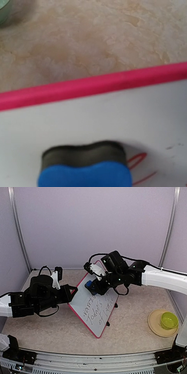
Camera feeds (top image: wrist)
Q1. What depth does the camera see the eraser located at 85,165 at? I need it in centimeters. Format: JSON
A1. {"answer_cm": 7.2}

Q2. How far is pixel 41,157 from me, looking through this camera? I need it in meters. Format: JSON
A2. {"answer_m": 0.086}

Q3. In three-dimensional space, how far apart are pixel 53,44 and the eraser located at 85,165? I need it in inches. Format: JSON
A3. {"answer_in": 13.7}

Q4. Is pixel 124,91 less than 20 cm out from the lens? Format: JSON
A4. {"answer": true}

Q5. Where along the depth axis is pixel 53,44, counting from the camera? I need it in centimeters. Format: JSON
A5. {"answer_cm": 38.7}

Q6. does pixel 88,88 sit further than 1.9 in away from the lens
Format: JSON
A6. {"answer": true}

